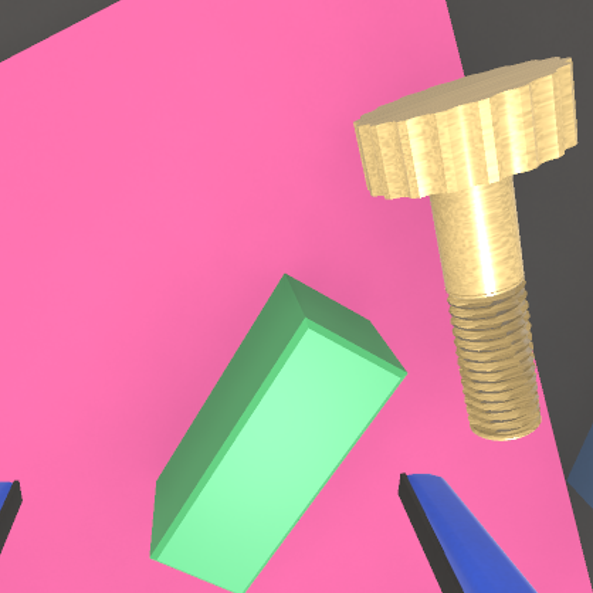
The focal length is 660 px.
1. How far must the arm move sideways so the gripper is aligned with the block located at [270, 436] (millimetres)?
12 right
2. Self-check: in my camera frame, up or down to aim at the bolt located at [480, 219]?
up
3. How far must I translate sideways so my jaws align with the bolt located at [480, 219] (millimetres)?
52 right
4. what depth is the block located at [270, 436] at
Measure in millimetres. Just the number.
135
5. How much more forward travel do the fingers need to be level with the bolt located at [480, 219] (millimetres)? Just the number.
25
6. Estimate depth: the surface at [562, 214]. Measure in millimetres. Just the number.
154
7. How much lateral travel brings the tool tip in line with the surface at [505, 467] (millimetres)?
82 right
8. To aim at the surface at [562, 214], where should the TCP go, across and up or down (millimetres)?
83 right, 38 up
